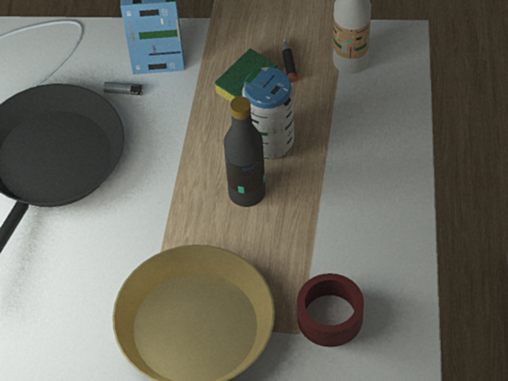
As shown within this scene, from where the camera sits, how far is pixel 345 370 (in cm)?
198.4

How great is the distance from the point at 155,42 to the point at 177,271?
1.333 ft

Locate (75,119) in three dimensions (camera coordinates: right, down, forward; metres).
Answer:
(-0.298, -0.118, 2.250)

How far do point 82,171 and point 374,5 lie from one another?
4.714 feet

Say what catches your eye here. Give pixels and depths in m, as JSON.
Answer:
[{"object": "marker", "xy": [289, 63], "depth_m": 2.281}, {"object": "box", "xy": [153, 36], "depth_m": 2.222}]

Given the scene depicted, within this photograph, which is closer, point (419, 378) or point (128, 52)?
point (419, 378)

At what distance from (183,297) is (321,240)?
234mm

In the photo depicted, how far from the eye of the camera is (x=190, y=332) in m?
2.022

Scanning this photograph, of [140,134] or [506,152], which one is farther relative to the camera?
[506,152]

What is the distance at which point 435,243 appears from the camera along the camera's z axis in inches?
82.57

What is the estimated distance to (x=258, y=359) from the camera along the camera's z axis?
1998 mm

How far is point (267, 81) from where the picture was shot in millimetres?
2094

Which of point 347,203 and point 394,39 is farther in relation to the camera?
point 394,39

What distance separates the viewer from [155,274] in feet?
6.759

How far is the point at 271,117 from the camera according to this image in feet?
6.876

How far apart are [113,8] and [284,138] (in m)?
1.417

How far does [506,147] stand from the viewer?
10.414ft

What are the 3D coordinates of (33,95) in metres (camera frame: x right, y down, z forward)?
(-0.366, -0.157, 2.242)
